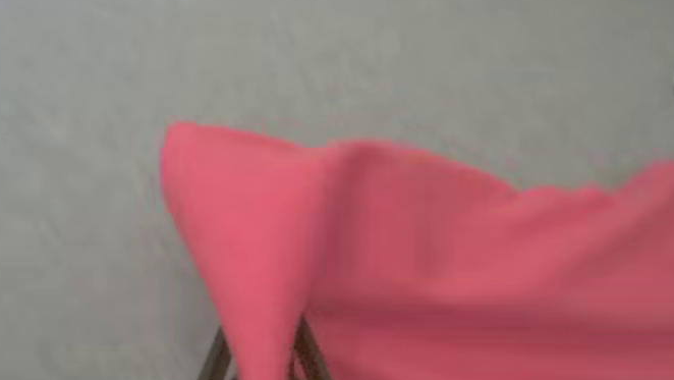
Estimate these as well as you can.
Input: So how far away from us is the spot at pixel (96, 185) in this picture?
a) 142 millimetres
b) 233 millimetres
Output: a)
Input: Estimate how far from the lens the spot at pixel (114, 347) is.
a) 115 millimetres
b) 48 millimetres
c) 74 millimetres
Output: a)
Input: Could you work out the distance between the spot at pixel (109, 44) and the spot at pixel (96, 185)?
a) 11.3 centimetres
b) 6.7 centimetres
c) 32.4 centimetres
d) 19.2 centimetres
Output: b)
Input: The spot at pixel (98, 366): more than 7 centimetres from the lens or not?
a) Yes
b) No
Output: a)
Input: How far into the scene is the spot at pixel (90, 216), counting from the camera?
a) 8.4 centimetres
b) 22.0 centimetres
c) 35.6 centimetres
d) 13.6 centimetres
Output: d)
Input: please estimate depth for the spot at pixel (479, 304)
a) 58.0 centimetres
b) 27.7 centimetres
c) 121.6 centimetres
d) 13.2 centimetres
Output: d)
